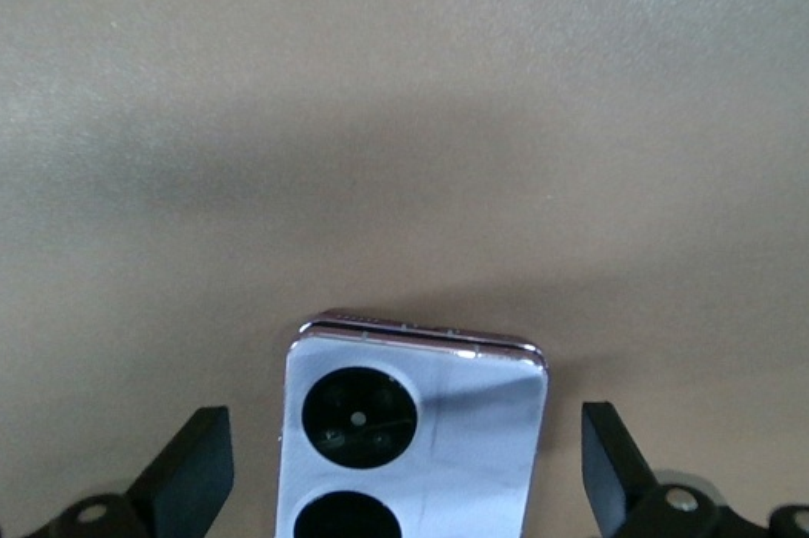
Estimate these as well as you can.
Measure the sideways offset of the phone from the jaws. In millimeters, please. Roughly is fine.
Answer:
Right 1 millimetre.
